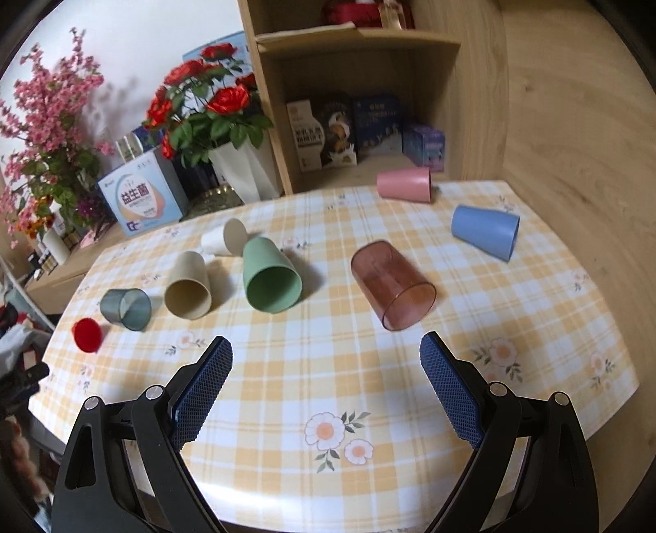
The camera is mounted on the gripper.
Find the yellow checked table and give the pixel. -> (312, 369)
Locate a light blue box with one point. -> (142, 199)
